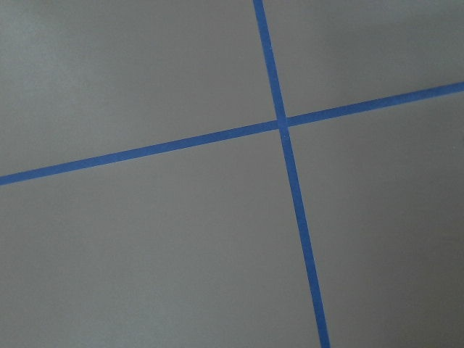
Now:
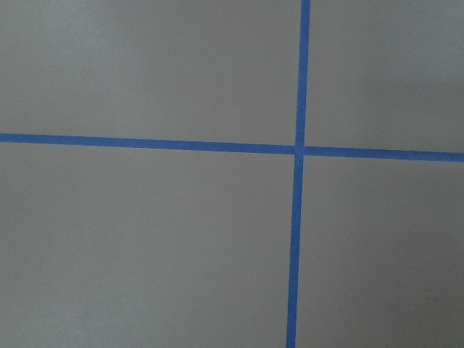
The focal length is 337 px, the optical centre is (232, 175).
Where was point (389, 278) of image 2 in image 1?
[403, 228]
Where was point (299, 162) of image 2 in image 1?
[285, 135]
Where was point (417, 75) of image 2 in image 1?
[382, 17]
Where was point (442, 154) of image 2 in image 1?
[426, 91]
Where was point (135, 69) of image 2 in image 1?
[101, 84]
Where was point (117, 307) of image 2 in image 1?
[141, 321]
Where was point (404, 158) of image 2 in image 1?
[389, 104]
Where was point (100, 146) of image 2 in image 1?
[85, 168]
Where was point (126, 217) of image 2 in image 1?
[128, 232]
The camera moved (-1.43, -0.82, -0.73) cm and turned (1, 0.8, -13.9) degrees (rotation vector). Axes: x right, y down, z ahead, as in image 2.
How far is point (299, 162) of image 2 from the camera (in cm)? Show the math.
In image 1: (285, 135)
Lens distortion: small
With the camera's turn undone = (285, 135) rotated by (-1, -0.8, 13.9) degrees = (287, 154)
Parallax in x = 287 - 299 = -12 px
Pixels from centre = 287 - 232 = 55 px
Depth = (focal length · move right - pixels from centre · move ahead) / parallax = (337 · (-1.43) - 55 · (-0.73)) / (-12) = (-481.91 - (-40.15)) / (-12) = -441.76 / (-12) = 36.8 cm
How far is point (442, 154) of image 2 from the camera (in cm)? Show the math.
In image 1: (426, 91)
Lens distortion: small
With the camera's turn undone = (426, 91) rotated by (-1, -0.8, 13.9) degrees = (433, 146)
Parallax in x = 433 - 442 = -9 px, too small to triangulate
Depth ≈ 36.4 cm
